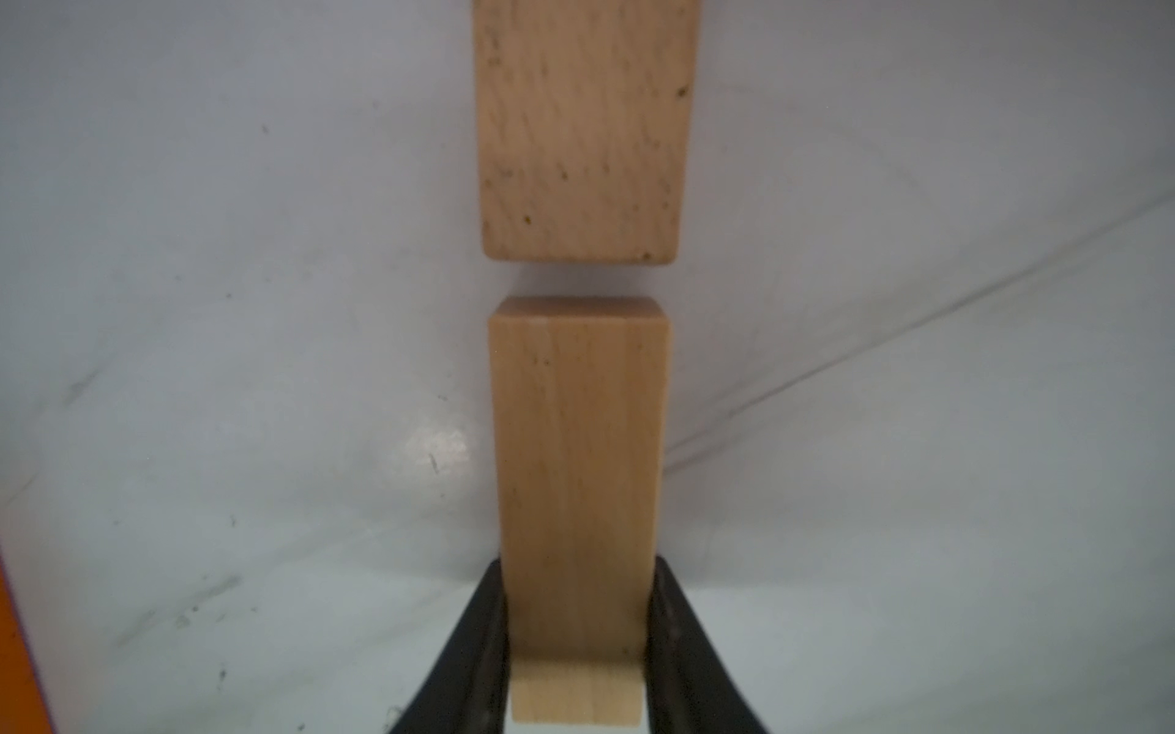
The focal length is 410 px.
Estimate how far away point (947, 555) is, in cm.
9.3
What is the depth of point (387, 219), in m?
0.073
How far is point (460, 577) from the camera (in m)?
0.097
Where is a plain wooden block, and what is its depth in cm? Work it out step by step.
Pixel: (560, 572)
Endpoints: (499, 511), (656, 511)
Span in the image = 656 - 499 = 157 px
Actual span ≈ 2.7 cm
Depth = focal length * actual span / span in the image = 410 * 2.7 / 157 = 7.1 cm
